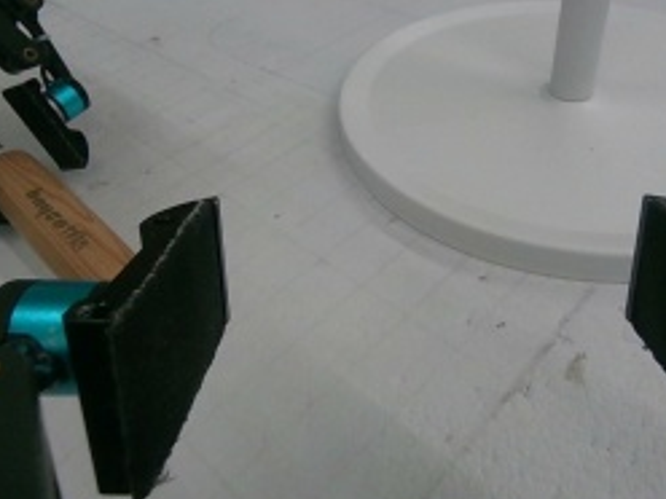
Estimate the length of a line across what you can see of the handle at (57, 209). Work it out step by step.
True size ≈ 2.3 cm
Opposite edges: (27, 240), (74, 193)
Size in the image = √((74 - 27)² + (240 - 193)²) = 66 px
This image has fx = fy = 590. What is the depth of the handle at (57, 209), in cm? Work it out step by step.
Distance from the camera = focal length · true size / size in the image = 590 · 2.3 / 66 = 20.6 cm
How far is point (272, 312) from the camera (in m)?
0.188
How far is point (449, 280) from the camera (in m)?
0.194
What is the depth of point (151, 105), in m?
0.294
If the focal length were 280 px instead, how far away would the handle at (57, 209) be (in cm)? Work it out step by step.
Distance from the camera = focal length · true size / size in the image = 280 · 2.3 / 66 = 9.8 cm
